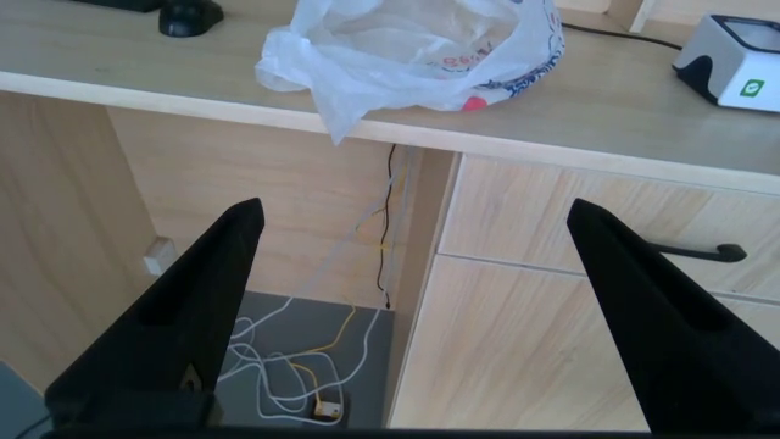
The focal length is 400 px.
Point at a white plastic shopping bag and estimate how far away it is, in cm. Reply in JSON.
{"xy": [414, 49], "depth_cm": 45.7}
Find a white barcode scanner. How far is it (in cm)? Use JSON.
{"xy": [731, 61], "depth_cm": 43.6}
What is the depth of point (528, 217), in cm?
41.0
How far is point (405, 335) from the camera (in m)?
0.64
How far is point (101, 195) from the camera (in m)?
0.95
